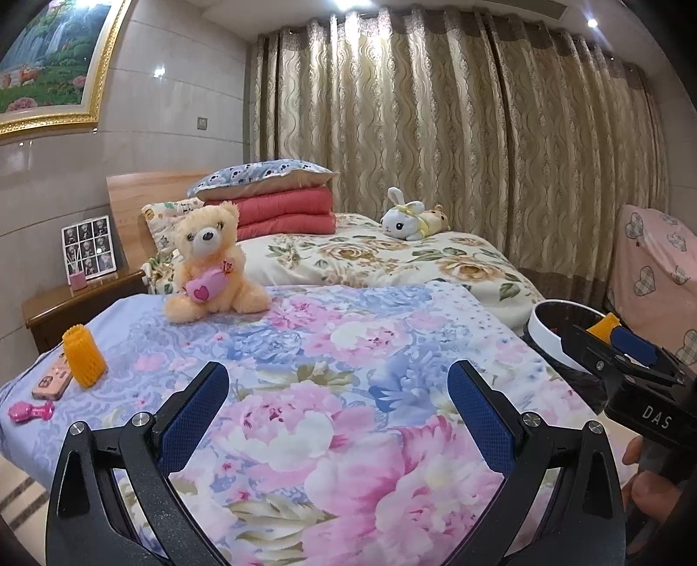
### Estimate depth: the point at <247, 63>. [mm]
1607 millimetres

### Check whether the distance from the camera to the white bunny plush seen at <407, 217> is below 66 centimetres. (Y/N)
N

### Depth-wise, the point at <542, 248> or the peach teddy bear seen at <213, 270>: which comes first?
the peach teddy bear seen at <213, 270>

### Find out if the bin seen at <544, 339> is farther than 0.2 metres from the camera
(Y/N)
Y

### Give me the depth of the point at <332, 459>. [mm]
188 millimetres

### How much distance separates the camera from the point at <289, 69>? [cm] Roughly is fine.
152 centimetres

